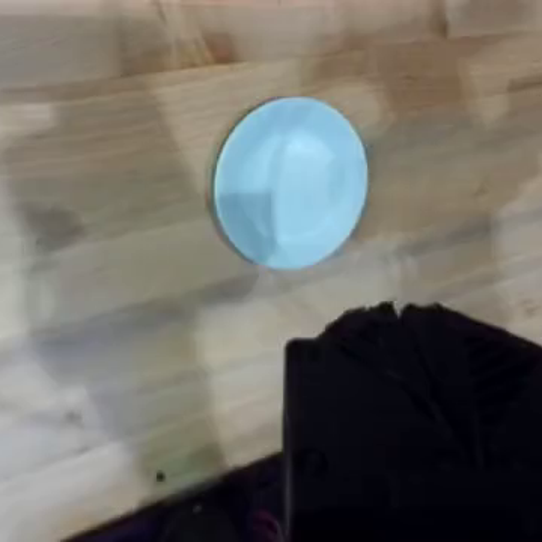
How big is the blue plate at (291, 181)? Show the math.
Actual span ≈ 11.7 cm
Edges: (289, 97), (289, 270)
Span in the image = 270 - 97 = 173 px
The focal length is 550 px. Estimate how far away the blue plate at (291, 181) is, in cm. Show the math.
Depth = focal length * actual span / span in the image = 550 * 11.7 / 173 = 37.2 cm
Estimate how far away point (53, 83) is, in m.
0.306
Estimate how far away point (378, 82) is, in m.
0.387
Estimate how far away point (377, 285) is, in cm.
43.4
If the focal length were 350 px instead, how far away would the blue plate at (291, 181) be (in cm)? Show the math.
Depth = focal length * actual span / span in the image = 350 * 11.7 / 173 = 23.7 cm
